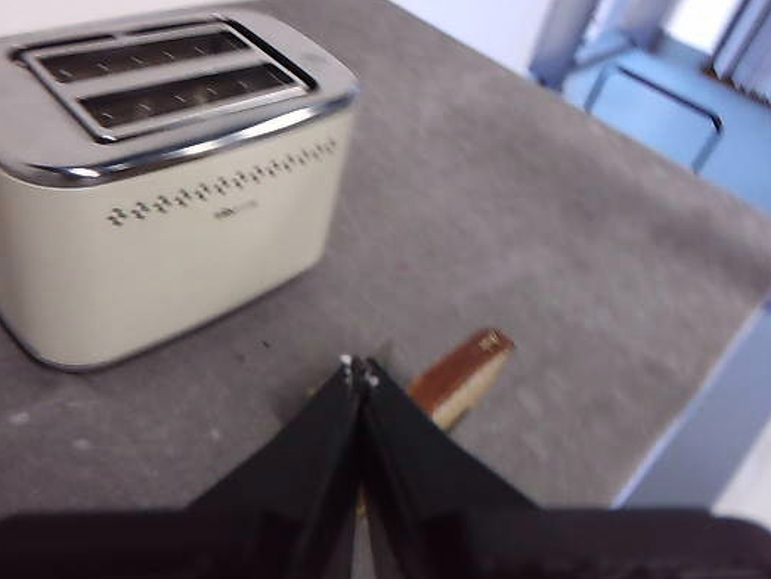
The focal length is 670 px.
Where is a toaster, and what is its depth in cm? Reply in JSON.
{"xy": [149, 163], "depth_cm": 36.8}
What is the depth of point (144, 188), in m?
0.373
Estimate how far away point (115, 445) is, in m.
0.432
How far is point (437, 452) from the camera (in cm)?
9.2
